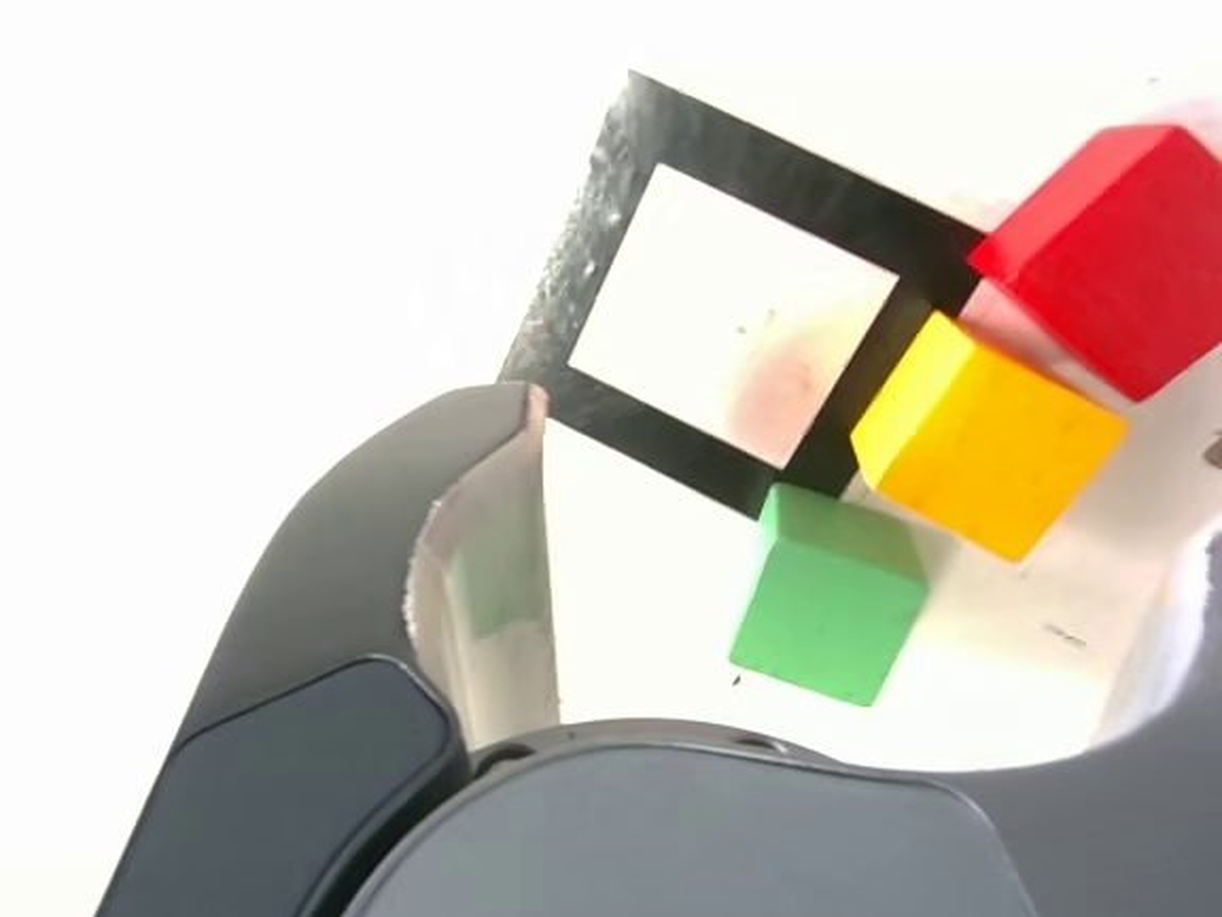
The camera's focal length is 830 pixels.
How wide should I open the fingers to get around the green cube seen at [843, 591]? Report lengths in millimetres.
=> 39 millimeters
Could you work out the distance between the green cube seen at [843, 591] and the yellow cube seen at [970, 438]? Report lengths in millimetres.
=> 48 millimeters
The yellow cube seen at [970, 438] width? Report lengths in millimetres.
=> 52 millimeters
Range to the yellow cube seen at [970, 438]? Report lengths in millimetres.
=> 187 millimeters
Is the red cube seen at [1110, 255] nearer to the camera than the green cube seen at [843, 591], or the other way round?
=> The red cube
